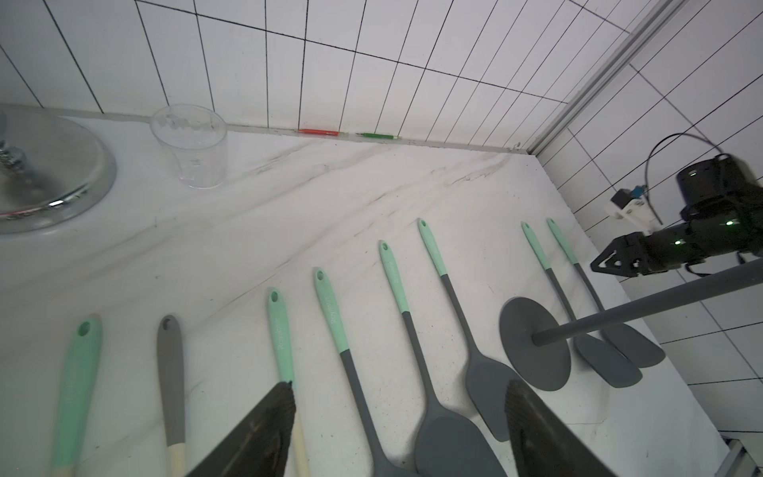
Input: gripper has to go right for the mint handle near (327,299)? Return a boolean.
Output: false
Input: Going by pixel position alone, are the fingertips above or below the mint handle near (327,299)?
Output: below
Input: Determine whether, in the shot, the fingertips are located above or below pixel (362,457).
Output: above
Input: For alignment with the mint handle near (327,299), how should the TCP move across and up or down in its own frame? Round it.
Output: 9cm to the left; 13cm down
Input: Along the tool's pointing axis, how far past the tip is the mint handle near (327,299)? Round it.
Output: 21cm
